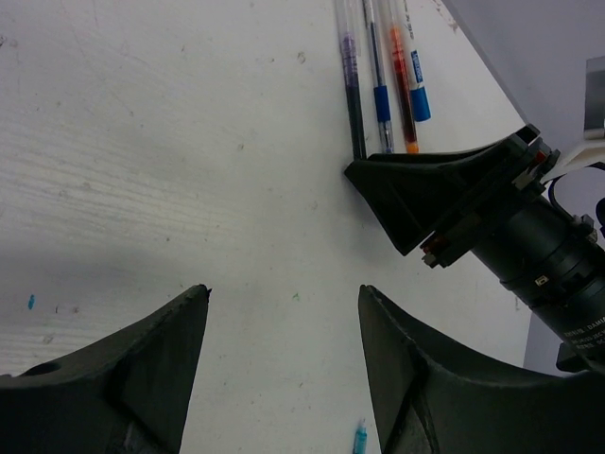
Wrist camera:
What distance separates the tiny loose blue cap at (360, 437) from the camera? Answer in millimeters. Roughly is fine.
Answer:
~331 millimeters.
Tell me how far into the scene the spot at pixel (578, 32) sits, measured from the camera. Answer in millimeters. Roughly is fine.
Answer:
~422 millimeters.
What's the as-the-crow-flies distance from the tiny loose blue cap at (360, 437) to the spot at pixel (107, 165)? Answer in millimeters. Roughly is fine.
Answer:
~304 millimeters.
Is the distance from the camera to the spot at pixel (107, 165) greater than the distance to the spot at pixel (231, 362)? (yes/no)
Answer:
No.
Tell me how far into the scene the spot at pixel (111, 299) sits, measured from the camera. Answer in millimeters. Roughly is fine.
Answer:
~185 millimeters.
